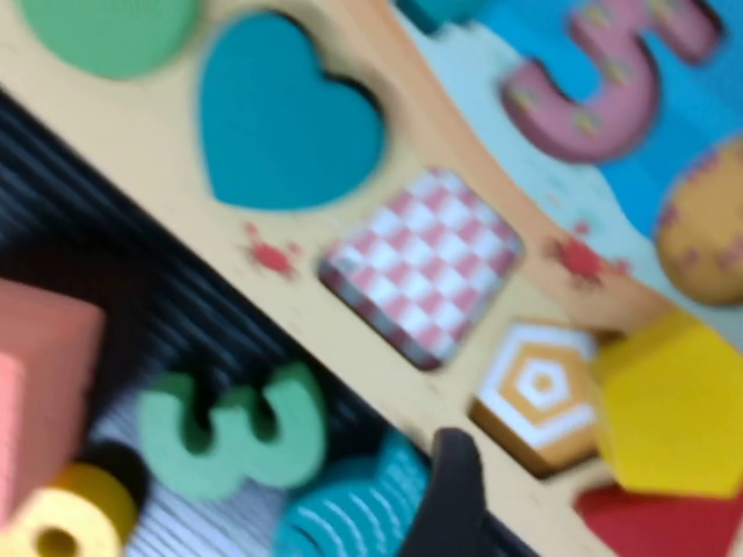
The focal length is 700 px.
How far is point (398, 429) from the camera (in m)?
0.139
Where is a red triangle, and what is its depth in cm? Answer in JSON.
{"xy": [639, 525], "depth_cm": 13.6}
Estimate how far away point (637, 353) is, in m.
0.122
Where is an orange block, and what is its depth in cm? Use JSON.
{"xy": [50, 331], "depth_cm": 12.4}
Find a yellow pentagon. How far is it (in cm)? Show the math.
Position in the image: (669, 382)
Edges: (667, 316), (667, 493)
Span in pixels = 493 - 316 = 177 px
True span ~ 3.2 cm
Distance from the camera = focal length * true span / span in pixels = 700 * 3.2 / 177 = 12.7 cm
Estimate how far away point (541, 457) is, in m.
0.140
